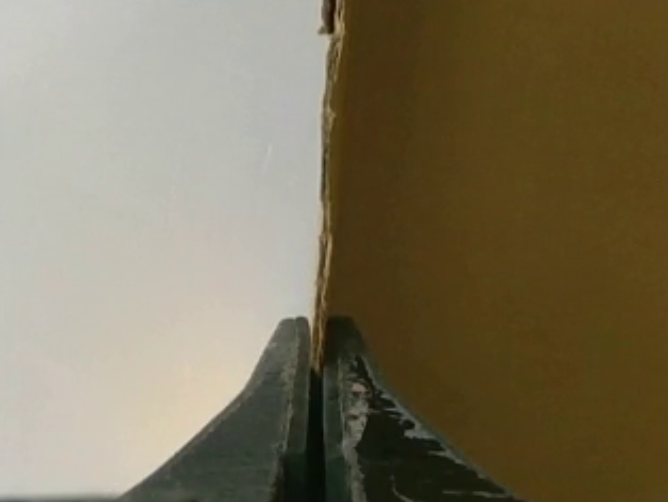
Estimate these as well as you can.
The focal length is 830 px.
Compute the depth of pixel [145, 149] in camera coordinates.
602 millimeters
Pixel [641, 364] — depth?
182 millimeters
Depth of pixel [354, 452] from the viewer?
87 millimeters
Pixel [643, 335] and pixel [441, 481]: which of them is farther from the lens?
pixel [643, 335]
